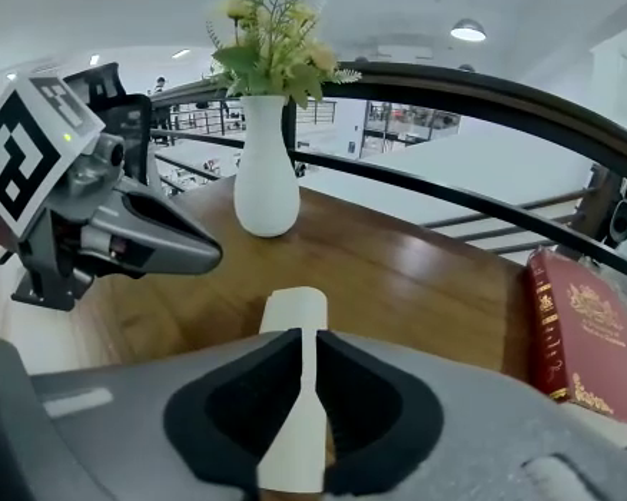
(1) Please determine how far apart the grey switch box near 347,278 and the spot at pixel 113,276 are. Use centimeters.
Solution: grey switch box not found
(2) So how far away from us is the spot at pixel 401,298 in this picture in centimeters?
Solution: 25.0 cm
